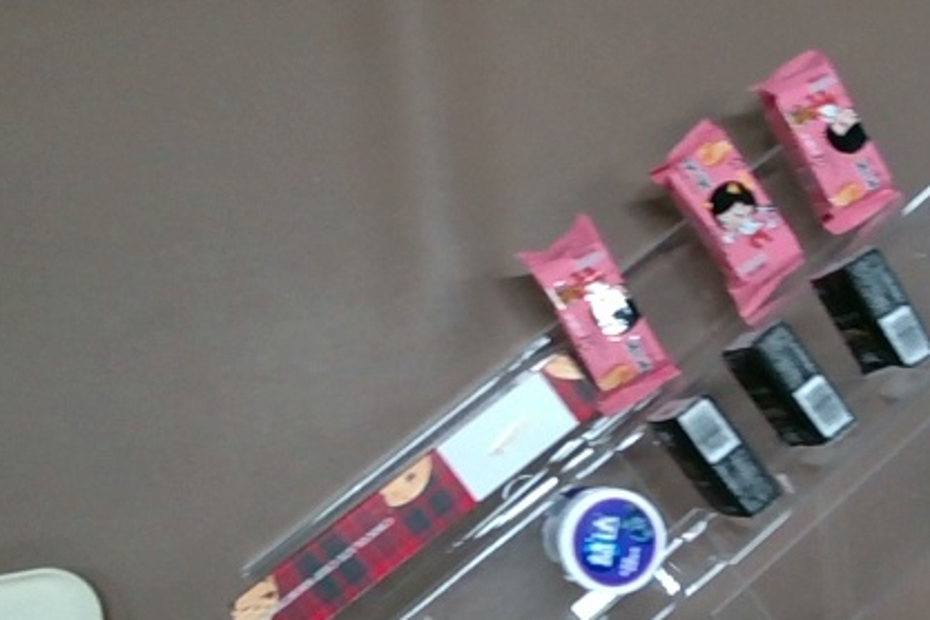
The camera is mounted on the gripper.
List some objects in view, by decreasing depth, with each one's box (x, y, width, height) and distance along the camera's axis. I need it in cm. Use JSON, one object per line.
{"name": "pink snack packet", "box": [754, 51, 147, 183], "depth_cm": 58.4}
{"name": "pink snack packet", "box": [651, 120, 150, 206], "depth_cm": 56.9}
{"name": "pink snack packet", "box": [517, 216, 161, 199], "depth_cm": 55.3}
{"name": "small black box", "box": [723, 321, 131, 125], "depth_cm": 48.5}
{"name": "small black box", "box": [649, 395, 134, 122], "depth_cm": 47.6}

